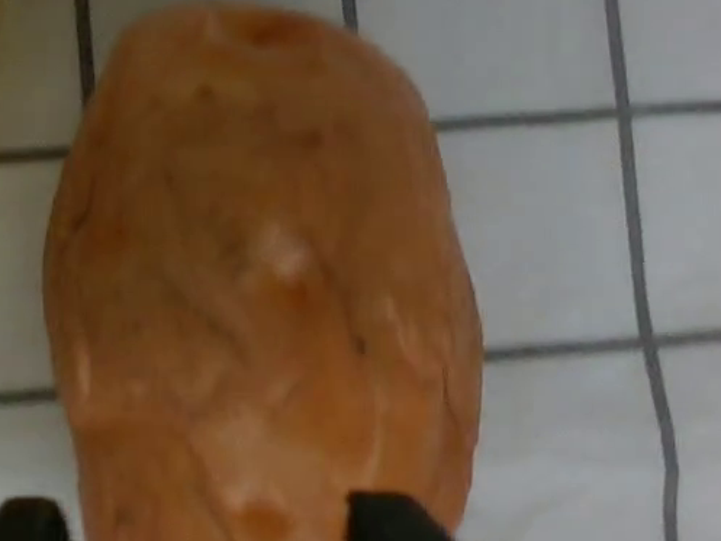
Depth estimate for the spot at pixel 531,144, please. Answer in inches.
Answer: about 9.7 in
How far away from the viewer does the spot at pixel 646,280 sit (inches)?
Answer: about 9.8 in
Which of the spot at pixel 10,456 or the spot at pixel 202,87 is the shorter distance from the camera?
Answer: the spot at pixel 202,87
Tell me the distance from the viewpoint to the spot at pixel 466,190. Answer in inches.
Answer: about 9.5 in
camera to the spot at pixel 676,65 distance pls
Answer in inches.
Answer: about 10.0 in
